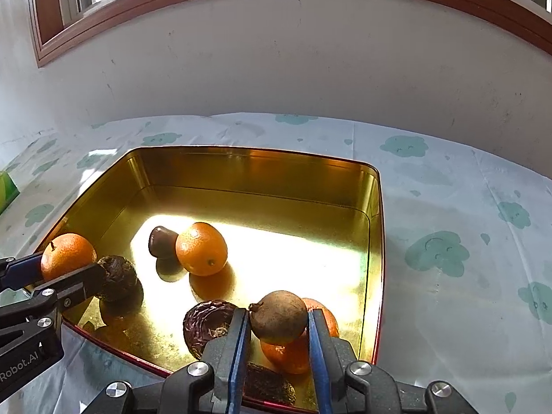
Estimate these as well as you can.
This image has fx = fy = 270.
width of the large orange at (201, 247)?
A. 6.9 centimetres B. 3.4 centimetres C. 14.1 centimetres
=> B.
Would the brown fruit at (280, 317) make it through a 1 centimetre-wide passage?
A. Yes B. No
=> B.
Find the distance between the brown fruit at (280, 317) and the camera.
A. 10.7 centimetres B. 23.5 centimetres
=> A.
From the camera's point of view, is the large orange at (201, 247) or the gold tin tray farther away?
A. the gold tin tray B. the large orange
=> A.
